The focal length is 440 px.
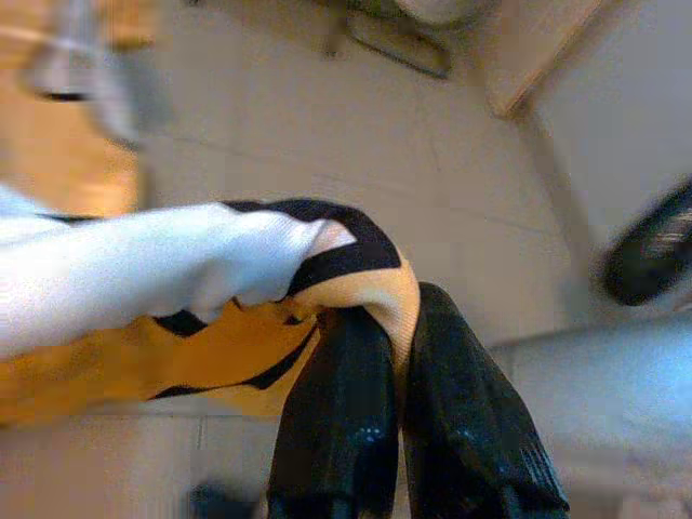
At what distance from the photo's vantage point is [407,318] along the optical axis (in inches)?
2.97

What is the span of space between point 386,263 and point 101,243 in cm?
4.8

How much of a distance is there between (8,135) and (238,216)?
321 mm

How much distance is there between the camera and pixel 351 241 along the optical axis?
76 mm

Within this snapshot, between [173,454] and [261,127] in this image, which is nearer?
[173,454]

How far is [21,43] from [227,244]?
34.4 cm

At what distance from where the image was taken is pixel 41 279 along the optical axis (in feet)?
0.23

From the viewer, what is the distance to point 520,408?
0.211 ft

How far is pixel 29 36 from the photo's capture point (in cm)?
31.0

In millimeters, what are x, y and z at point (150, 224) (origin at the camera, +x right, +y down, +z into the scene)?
(-34, -7, 75)

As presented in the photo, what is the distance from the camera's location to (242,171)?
0.85 m

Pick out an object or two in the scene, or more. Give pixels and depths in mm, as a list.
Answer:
- cloth (217,313): 83 mm

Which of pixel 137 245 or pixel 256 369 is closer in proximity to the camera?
pixel 137 245

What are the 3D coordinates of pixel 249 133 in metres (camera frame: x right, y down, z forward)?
(-0.206, -0.266, 0.899)

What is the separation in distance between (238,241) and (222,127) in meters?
0.88

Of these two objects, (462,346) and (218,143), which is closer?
(462,346)

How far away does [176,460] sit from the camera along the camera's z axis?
0.59 m

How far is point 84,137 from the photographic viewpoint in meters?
0.38
